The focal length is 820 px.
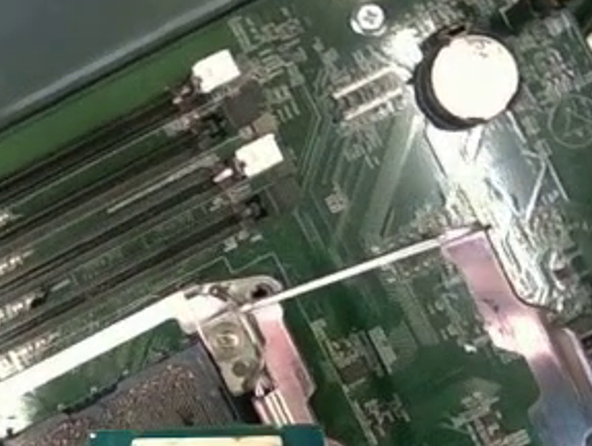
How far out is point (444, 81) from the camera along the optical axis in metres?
0.197

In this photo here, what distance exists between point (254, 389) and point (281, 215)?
0.135ft

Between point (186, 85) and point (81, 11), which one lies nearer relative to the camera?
point (81, 11)

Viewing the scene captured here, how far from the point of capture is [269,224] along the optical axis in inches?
7.72

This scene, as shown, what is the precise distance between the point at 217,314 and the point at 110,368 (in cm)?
2.8

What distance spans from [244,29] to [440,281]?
2.98 inches

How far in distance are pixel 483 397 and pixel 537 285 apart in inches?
1.16

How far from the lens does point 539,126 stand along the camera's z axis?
206 mm

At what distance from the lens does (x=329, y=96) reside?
199mm

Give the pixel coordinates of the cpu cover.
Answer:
(533, 358)

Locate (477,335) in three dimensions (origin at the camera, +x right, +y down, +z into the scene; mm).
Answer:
(42, 27, 204)

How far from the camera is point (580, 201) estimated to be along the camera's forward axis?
20.8cm

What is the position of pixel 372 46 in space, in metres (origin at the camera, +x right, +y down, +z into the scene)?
(0.017, -0.042, 0.201)

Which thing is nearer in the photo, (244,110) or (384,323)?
(244,110)

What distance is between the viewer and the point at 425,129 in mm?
202

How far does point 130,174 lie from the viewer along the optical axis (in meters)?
0.188

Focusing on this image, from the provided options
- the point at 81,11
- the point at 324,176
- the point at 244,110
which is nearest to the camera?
the point at 81,11

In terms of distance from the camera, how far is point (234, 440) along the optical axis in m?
0.157
